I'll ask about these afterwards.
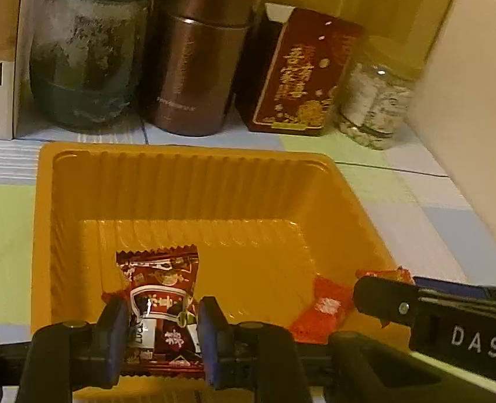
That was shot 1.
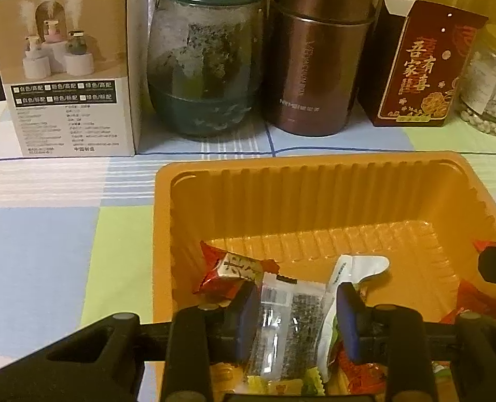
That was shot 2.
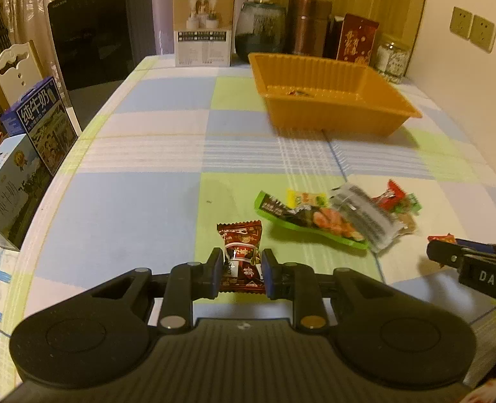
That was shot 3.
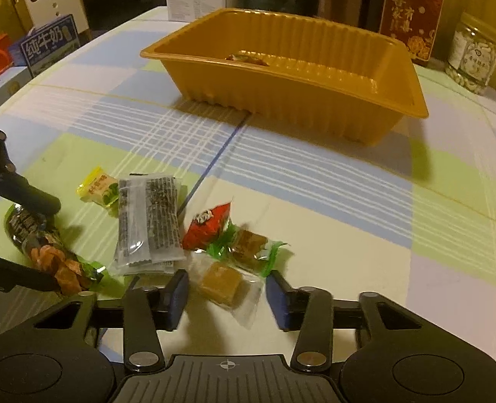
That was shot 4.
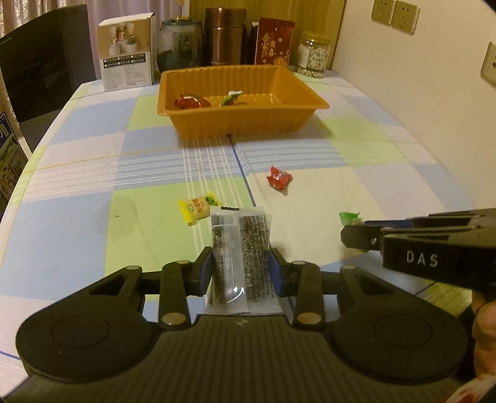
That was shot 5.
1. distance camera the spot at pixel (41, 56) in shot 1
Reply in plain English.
Maybe 38.1cm.
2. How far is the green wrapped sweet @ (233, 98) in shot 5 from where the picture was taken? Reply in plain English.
Around 41.1cm.
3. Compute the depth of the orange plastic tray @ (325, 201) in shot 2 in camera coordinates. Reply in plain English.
Somewhere near 31.9cm.
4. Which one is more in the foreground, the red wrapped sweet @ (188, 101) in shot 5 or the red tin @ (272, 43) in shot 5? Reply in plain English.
The red wrapped sweet is closest.
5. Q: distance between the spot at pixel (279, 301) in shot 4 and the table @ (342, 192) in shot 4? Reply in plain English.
I get 13.6cm.
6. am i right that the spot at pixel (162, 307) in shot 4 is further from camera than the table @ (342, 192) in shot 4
nope
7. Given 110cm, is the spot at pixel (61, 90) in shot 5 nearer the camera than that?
yep
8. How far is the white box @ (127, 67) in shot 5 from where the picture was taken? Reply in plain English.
Around 44.5cm.
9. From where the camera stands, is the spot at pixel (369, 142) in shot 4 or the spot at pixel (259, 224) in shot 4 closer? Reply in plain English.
Should be the spot at pixel (259, 224) in shot 4.
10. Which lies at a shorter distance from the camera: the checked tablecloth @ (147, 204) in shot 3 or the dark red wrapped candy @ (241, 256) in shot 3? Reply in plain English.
The dark red wrapped candy is in front.
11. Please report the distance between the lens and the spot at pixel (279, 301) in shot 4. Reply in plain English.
10.9cm, roughly.
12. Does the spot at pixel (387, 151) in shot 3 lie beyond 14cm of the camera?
yep
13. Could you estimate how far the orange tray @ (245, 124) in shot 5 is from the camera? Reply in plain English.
35.2cm, roughly.
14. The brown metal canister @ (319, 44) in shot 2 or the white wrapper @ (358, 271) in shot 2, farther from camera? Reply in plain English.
That would be the brown metal canister.
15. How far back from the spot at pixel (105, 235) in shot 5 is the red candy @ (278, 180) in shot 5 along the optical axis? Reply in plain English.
My estimate is 6.4cm.
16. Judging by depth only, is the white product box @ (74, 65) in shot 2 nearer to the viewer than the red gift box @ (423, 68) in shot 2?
yep
